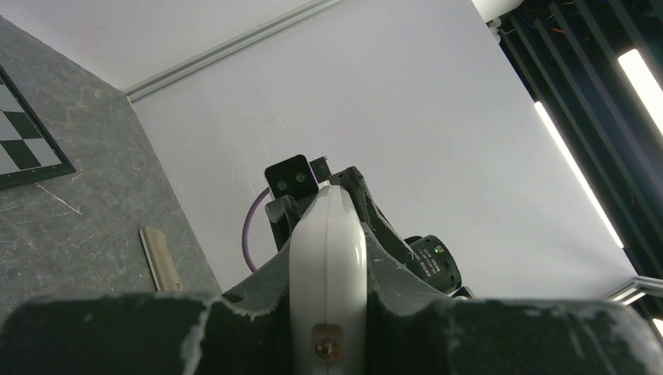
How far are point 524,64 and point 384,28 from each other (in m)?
1.896

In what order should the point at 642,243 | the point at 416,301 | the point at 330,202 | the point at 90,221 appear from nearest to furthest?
the point at 416,301
the point at 330,202
the point at 90,221
the point at 642,243

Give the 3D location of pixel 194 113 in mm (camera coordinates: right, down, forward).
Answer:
(-365, -191, 860)

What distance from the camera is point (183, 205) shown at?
2.724ft

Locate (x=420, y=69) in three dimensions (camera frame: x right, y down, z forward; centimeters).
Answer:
(22.1, -31.5, 89.4)

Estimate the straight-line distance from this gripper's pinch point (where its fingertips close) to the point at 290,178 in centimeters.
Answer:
16.8

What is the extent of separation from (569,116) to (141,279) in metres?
2.508

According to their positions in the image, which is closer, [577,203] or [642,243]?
[577,203]

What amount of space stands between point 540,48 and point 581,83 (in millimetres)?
345

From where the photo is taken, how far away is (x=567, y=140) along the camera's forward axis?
87.70 inches

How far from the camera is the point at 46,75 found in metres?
0.532

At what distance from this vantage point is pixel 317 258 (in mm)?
77

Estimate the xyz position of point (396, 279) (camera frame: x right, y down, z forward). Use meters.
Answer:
(0.015, 0.024, 0.088)

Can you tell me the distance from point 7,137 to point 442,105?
83.7 centimetres

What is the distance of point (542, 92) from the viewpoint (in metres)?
2.290

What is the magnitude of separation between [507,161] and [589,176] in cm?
177.8

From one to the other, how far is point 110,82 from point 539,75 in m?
2.495

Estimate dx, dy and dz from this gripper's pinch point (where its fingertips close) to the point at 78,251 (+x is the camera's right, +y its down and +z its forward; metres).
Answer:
(-0.317, 0.060, 0.263)

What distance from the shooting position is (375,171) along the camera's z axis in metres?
0.861

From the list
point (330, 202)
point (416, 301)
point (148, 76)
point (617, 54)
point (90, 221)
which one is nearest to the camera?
point (416, 301)

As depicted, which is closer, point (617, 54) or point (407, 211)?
point (407, 211)

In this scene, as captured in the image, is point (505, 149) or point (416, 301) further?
point (505, 149)

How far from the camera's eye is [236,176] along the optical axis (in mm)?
847

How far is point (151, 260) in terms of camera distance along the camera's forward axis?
544 millimetres

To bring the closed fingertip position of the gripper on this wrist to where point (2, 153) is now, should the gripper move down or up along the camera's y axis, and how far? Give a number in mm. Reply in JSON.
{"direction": "up", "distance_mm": 55}

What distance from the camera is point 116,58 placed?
726mm

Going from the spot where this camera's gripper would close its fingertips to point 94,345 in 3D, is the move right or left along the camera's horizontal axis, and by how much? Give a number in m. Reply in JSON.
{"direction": "left", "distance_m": 0.022}
